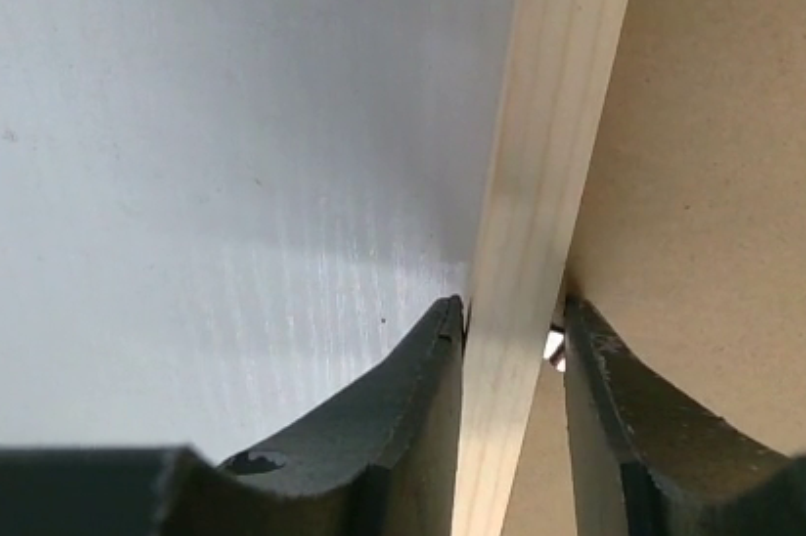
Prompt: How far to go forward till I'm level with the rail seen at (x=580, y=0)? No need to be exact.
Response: 1 centimeter

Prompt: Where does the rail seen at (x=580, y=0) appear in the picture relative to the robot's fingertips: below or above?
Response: above

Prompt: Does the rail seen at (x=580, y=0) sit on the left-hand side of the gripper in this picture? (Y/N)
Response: N

